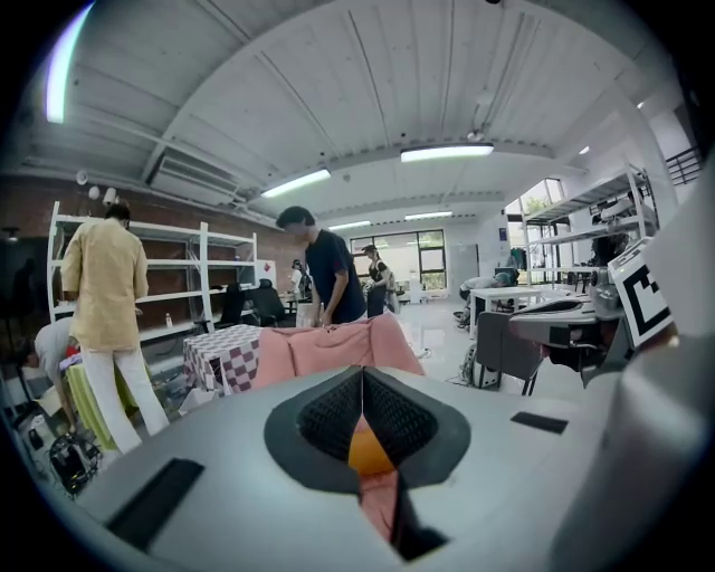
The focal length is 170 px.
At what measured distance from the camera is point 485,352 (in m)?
0.91

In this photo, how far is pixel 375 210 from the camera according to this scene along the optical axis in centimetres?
408.2

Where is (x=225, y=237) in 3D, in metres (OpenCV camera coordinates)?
(-2.115, -0.716, 2.157)

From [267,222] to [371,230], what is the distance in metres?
2.83

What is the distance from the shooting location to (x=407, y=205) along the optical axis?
12.801 ft

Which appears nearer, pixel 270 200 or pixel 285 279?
pixel 270 200

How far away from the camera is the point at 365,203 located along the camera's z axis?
4.11 m

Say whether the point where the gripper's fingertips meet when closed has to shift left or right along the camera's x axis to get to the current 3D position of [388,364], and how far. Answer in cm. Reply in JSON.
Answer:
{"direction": "right", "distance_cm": 10.3}

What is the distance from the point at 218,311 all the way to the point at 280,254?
2228 mm

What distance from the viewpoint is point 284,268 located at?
168.16 inches

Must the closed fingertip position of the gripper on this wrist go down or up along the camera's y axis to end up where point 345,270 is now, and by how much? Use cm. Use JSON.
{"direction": "up", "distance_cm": 13.7}

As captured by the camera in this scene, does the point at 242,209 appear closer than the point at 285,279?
Yes

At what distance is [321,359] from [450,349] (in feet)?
6.85

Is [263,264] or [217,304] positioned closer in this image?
[217,304]

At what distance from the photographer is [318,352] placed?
0.68 metres

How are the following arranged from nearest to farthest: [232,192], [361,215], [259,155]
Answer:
[259,155] → [232,192] → [361,215]

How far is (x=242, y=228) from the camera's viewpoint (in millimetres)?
3034

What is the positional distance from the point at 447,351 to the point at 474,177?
332.6 cm

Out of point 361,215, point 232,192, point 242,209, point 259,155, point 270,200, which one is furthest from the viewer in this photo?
point 361,215

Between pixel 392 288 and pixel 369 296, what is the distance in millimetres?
404

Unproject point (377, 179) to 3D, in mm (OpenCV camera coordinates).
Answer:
(294, -2009, 2948)

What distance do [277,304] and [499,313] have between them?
2579 mm

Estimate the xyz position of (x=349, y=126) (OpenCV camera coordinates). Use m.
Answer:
(-0.152, -1.892, 1.602)

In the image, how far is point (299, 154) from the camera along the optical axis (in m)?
1.99

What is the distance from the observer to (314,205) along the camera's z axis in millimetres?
3869

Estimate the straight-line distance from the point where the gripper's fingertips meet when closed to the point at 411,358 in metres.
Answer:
0.63

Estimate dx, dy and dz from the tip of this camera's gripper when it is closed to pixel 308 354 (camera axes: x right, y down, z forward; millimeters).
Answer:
(-230, 246, 552)
